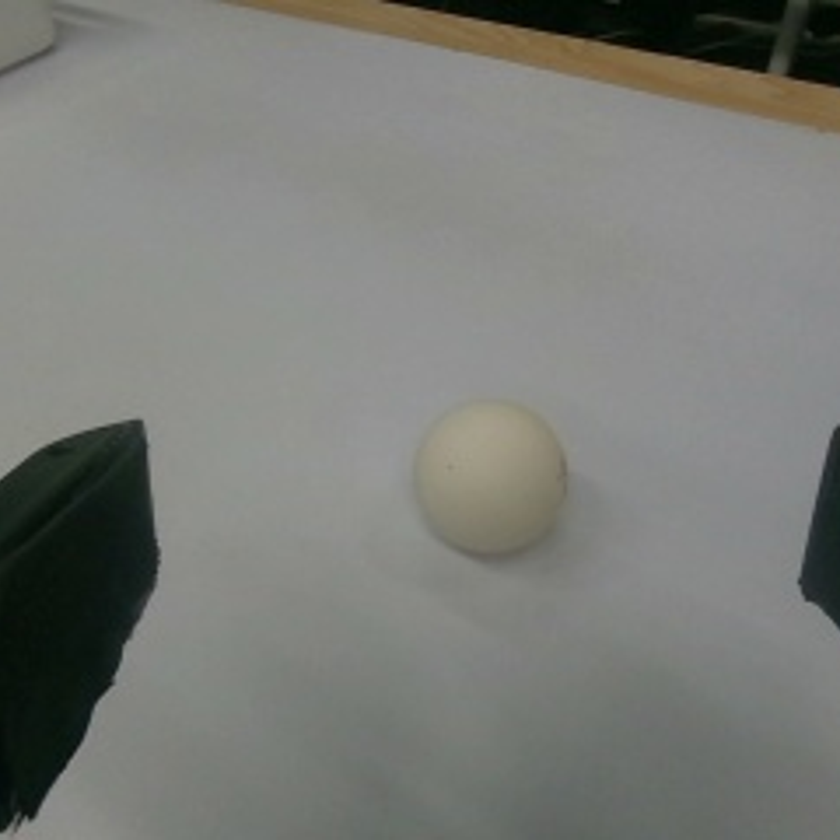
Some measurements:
Operator: Before the grasp: does the ball fit within a 8 cm grip aperture?
Robot: yes
Operator: So how far away from us is the ball in this picture? Report lengths in centimeters. No need to be exact.
Robot: 19
